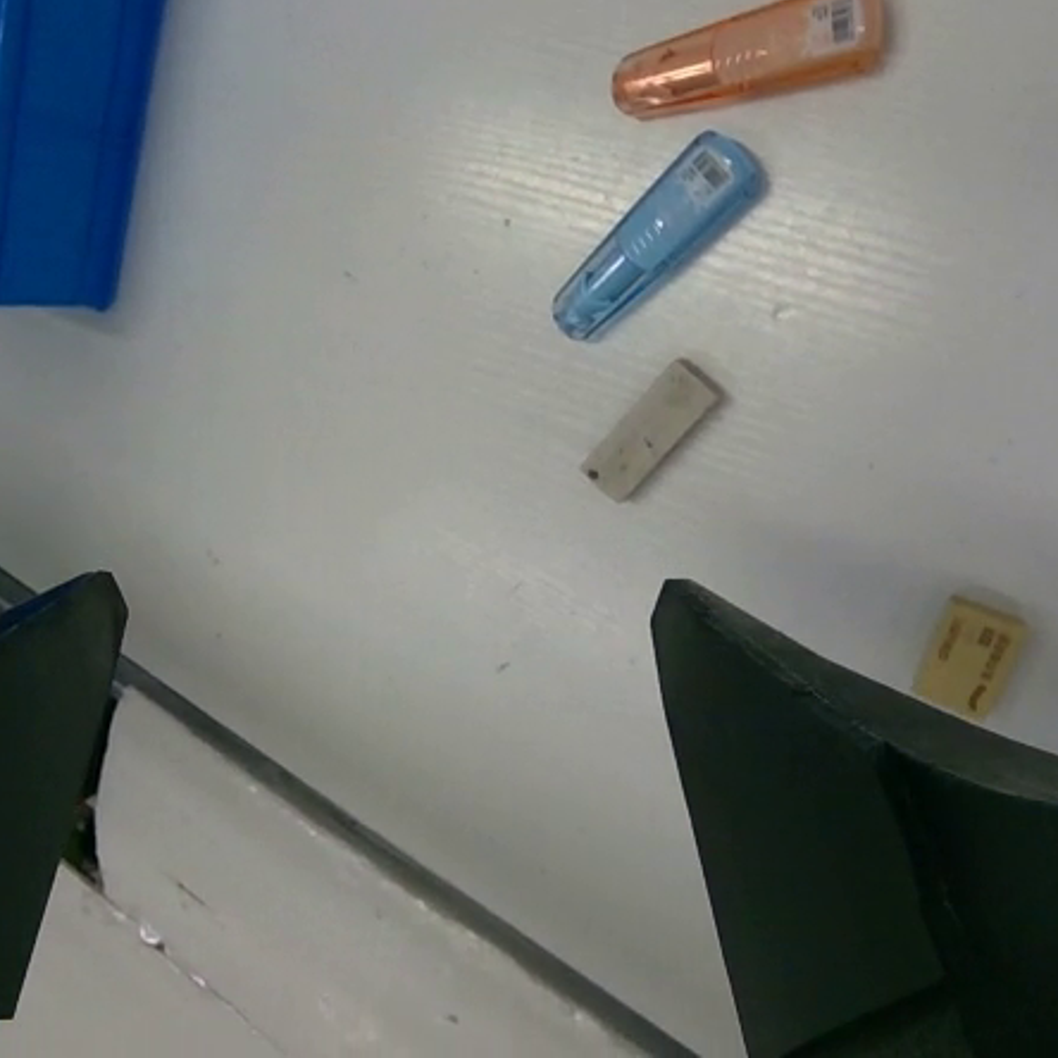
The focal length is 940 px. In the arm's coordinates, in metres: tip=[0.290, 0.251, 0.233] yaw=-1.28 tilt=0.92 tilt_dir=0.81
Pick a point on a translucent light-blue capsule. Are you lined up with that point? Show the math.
Translucent light-blue capsule: at (661, 237)
Going straight down, the gripper lands at: (741, 477)
Offset right in the picture ≈ -0.026 m
Offset up in the picture ≈ 0.082 m
Picture right, in the arm's axes = (cos(yaw), sin(yaw)) = (cos(-1.28), sin(-1.28)) = (0.287, -0.958)
Picture up, in the arm's axes = (-sin(yaw), cos(yaw)) = (0.958, 0.287)
Move = offset right × picture right + offset up × picture up = -0.026 × (0.287, -0.958) + 0.082 × (0.958, 0.287) = (0.071, 0.048) m
New position = tip + move = (0.290, 0.251) + (0.071, 0.048) = (0.361, 0.299) m
Length of the move = √(0.071² + 0.048²) = 0.086 m
Lined up (within 0.02 m)? 0.086 ≥ 0.02, so no
